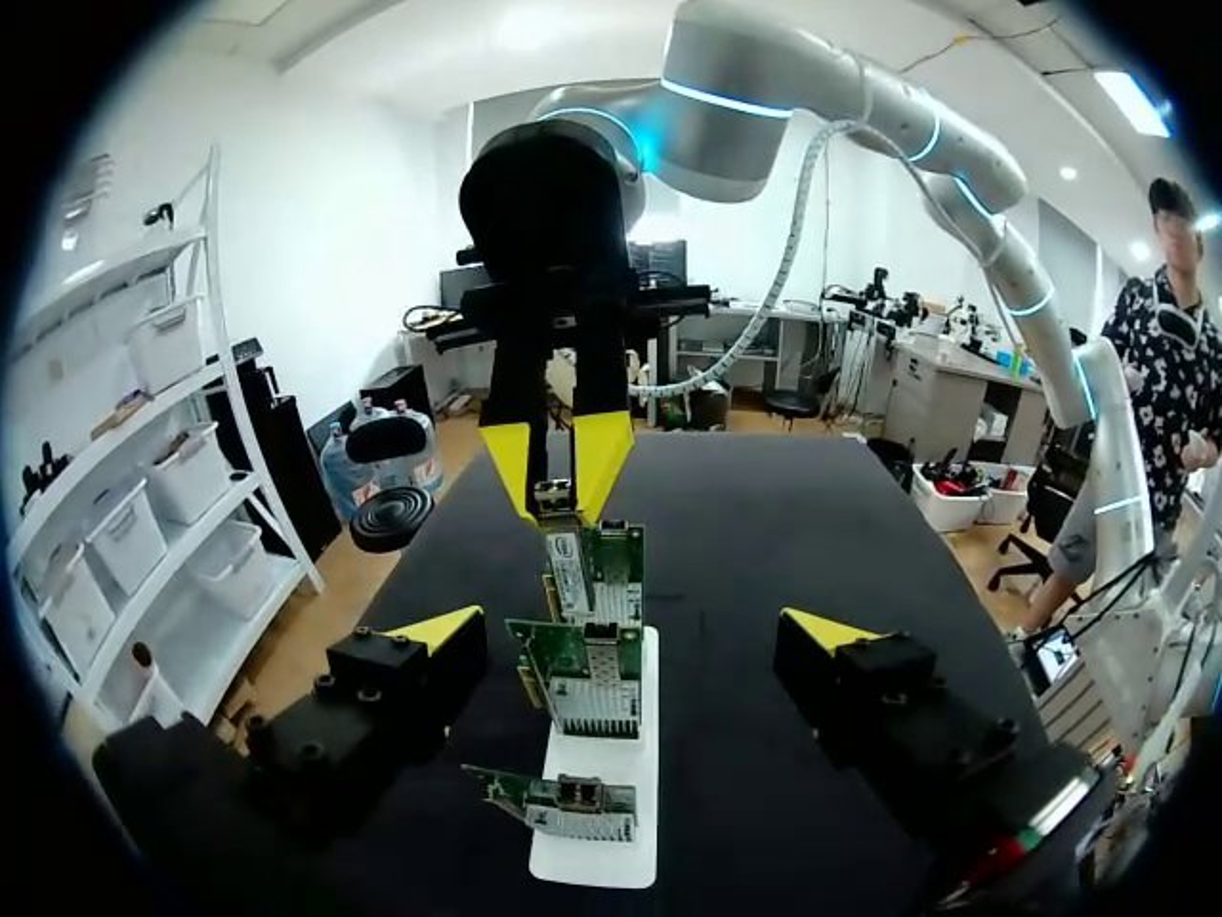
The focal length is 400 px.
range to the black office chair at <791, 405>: 188.5 cm.
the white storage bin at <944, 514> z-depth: 141.3 cm.
